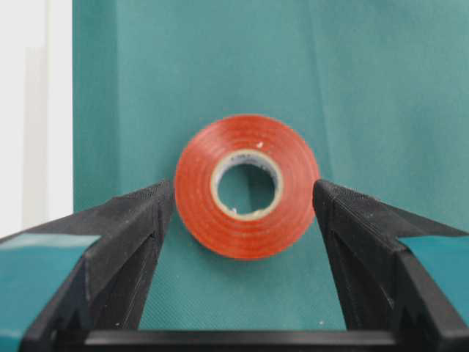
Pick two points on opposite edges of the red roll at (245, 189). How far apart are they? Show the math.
Actual size ≈ 7.3 cm
Edge pixels: (236, 258), (255, 115)
Size in the image = √((255 - 236)² + (258 - 115)²) = 144 px
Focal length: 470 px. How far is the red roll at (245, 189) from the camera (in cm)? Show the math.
Distance = focal length · actual size / size in the image = 470 · 7.3 / 144 = 23.8 cm
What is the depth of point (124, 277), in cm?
13.5
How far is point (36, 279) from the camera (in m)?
0.092
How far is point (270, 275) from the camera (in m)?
0.239
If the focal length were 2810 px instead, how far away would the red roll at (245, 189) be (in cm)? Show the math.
Distance = focal length · actual size / size in the image = 2810 · 7.3 / 144 = 142.5 cm
